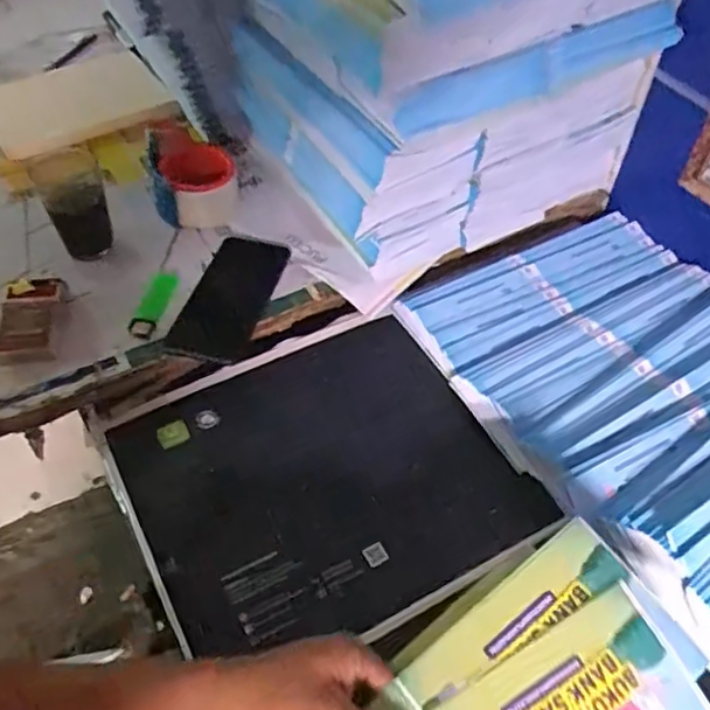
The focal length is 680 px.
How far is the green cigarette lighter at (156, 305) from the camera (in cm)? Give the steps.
Opposite edges: (170, 271), (136, 338)
Actual size: about 7.2 cm
Size in the image = sqrt((170 - 136)^2 + (338 - 271)^2) = 75 px
Distance = focal length * actual size / size in the image = 680 * 7.2 / 75 = 65.3 cm
